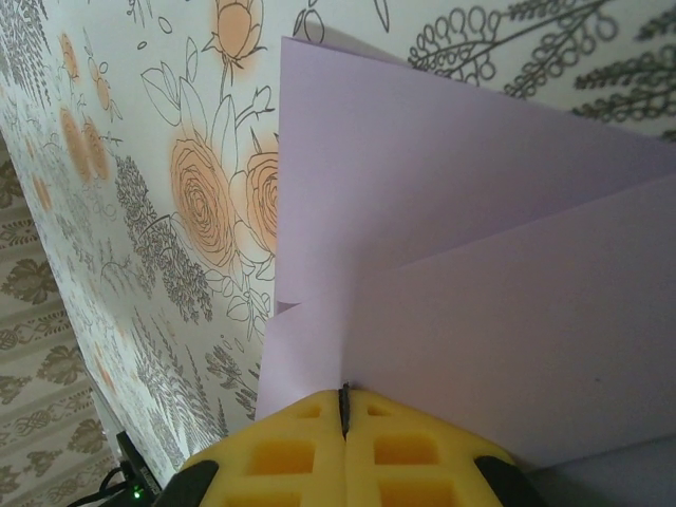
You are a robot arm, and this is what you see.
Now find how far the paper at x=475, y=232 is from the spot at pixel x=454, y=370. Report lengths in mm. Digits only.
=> 25
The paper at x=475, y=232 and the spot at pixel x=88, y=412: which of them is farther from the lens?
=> spot at pixel x=88, y=412
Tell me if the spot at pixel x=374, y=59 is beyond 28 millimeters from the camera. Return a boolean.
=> true
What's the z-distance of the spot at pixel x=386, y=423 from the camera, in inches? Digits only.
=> 2.9
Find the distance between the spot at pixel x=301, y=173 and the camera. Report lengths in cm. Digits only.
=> 8.1
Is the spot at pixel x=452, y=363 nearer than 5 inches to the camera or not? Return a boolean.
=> true
